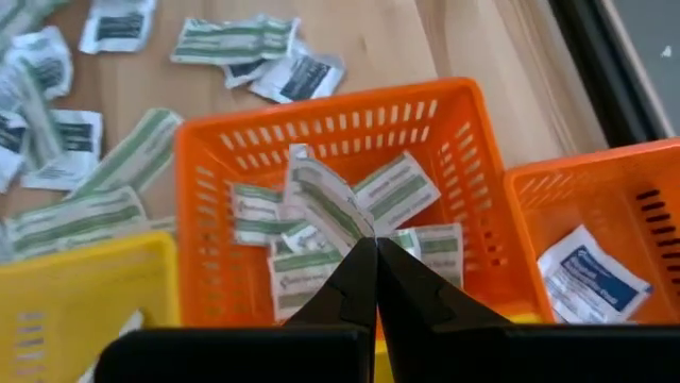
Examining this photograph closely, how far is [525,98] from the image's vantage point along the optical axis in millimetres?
224

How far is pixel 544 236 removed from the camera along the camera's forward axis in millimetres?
201

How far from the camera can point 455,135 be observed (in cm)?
18.6

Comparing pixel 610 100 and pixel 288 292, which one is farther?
pixel 610 100

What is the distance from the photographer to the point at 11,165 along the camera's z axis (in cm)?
22.2

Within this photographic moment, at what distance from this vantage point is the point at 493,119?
0.726 feet

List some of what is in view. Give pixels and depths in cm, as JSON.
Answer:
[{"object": "orange basket", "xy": [466, 192], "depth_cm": 18.4}, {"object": "green-and-white strip", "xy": [323, 202], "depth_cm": 20.0}, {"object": "blue-marked white packet", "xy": [593, 272], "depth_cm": 19.2}, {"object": "yellow basket", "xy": [73, 298], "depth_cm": 19.7}]

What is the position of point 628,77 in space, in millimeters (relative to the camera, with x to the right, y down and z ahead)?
(173, -70, 210)

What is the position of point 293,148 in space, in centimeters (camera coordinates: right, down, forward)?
(-3.0, -2.5, 19.6)

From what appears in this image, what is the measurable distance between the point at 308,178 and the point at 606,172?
0.158 m

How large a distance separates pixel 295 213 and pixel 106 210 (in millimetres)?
120

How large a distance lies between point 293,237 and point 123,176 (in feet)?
0.402

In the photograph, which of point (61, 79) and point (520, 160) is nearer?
point (520, 160)

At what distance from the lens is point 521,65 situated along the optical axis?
0.231m

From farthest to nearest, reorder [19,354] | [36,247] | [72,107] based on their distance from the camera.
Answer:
[72,107] → [36,247] → [19,354]

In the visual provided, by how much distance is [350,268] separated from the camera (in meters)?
0.082

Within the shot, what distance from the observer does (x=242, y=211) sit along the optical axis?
0.197 meters

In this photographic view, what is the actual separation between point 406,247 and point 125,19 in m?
0.260
